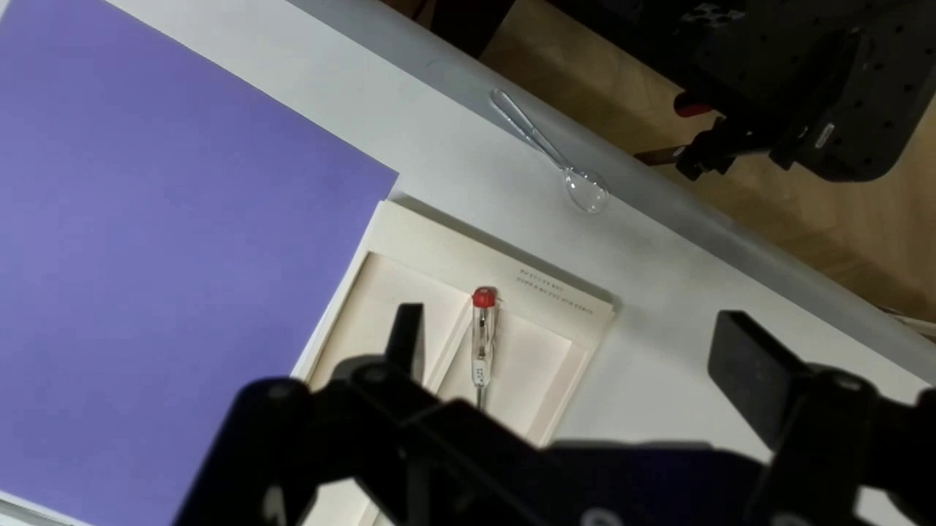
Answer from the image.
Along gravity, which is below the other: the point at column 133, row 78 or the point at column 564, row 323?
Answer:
The point at column 133, row 78 is lower.
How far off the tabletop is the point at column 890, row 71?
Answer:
Its height is 4.2 cm.
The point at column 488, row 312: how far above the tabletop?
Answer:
Its height is 3.7 cm.
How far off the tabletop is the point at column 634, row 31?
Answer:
Its height is 2.7 cm.
